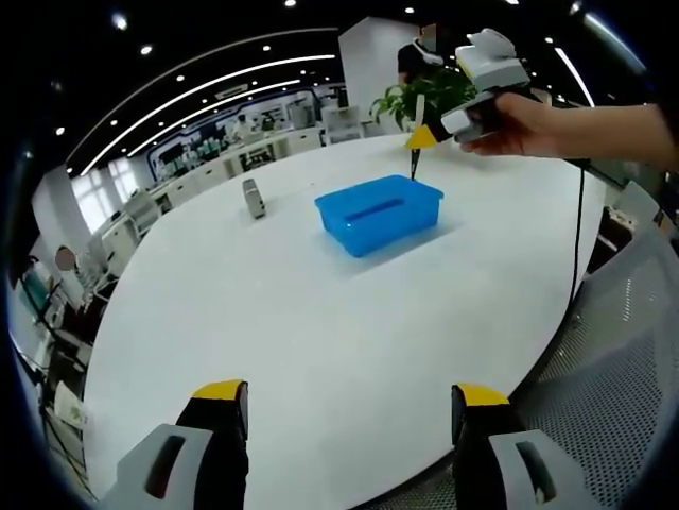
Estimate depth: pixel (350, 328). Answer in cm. 22.0 cm
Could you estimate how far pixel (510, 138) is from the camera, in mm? 171 mm
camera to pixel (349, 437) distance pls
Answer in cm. 14.3 cm
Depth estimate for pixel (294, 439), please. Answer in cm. 14.4 cm
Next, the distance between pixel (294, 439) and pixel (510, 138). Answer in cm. 37.0 cm
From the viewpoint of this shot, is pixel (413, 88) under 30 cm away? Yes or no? no
